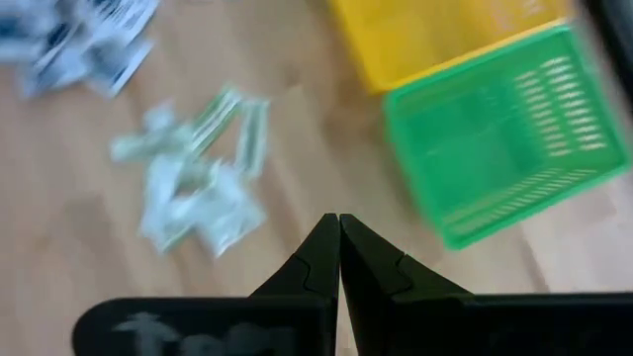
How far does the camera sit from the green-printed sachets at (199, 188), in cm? ~24.6 cm
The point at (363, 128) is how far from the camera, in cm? ~26.7 cm
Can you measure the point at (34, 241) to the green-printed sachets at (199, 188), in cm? ~12.6 cm
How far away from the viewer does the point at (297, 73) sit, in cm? ~26.5 cm
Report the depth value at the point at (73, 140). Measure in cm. ~24.4 cm
